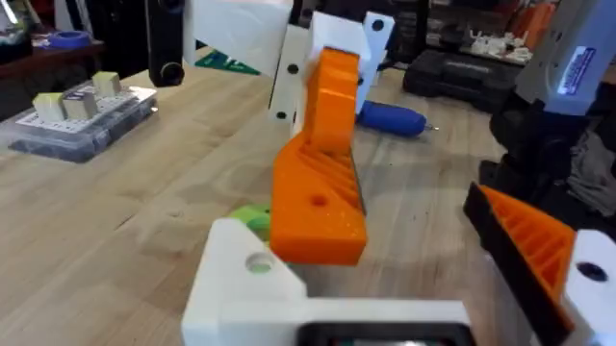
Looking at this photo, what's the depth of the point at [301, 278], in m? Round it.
Maybe 0.35 m.

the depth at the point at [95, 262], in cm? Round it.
It's about 34 cm away.

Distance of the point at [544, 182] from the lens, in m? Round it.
The camera is 0.40 m from the point at [544, 182].

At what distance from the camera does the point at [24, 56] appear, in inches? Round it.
I'd say 41 in.

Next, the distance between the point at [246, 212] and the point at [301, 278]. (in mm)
Just about 96 mm.

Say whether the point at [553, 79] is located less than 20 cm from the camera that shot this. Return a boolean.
False

